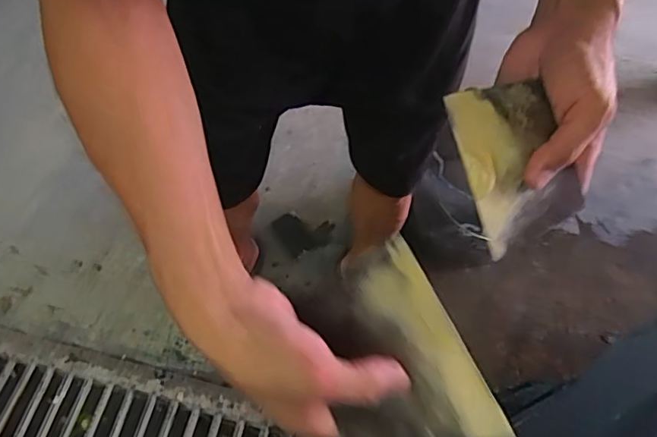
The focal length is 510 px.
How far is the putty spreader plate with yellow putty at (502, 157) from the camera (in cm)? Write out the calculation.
Edge pixels: (492, 86), (539, 235)
Real size ≈ 11.5 cm
Apparent size = √((539 - 492)² + (235 - 86)²) = 156 px
Distance = focal length · real size / apparent size = 510 · 11.5 / 156 = 37.6 cm
